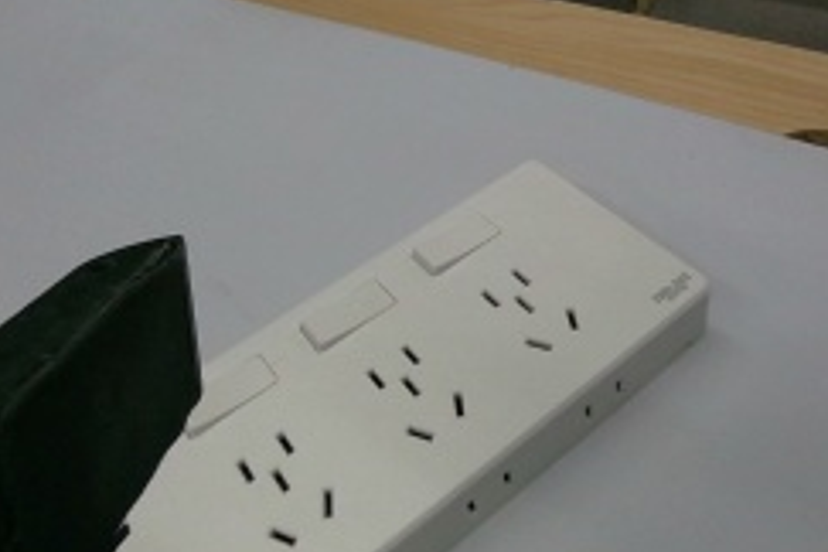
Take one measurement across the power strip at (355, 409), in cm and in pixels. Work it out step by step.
Physical size ≈ 8.9 cm
Opposite edges: (276, 317), (462, 534)
Size in pixels = √((462 - 276)² + (534 - 317)²) = 286 px
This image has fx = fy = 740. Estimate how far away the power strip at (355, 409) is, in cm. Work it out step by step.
Distance from the camera = focal length · physical size / size in pixels = 740 · 8.9 / 286 = 23.0 cm
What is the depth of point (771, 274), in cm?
25.9
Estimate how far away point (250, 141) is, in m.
0.35
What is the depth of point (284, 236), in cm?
30.3
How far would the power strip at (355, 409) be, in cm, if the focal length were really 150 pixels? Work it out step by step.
Distance from the camera = focal length · physical size / size in pixels = 150 · 8.9 / 286 = 4.7 cm
